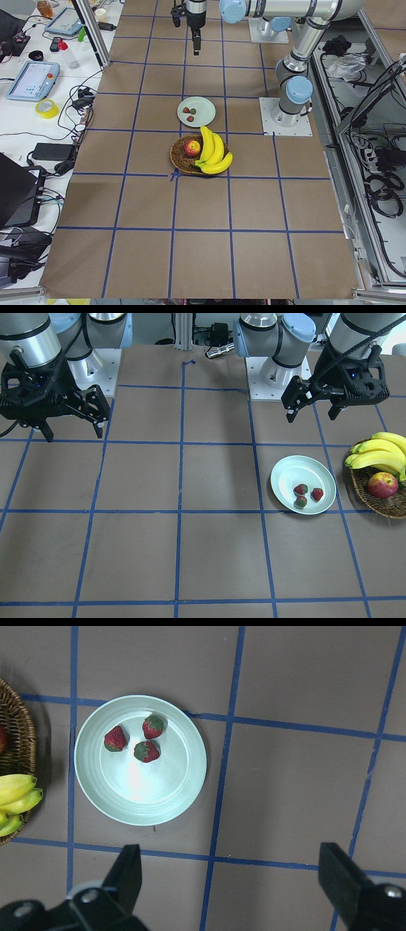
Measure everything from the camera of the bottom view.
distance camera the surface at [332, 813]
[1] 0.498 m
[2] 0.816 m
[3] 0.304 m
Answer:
[1] 0.498 m
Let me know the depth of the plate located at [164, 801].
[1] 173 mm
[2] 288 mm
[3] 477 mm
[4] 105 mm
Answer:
[3] 477 mm
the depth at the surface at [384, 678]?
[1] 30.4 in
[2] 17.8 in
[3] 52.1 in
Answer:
[2] 17.8 in
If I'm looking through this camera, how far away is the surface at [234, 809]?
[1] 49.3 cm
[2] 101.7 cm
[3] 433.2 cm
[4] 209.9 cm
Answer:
[1] 49.3 cm
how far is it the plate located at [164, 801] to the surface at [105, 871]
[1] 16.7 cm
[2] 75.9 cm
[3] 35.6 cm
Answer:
[1] 16.7 cm
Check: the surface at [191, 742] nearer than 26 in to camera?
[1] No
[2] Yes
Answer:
[2] Yes
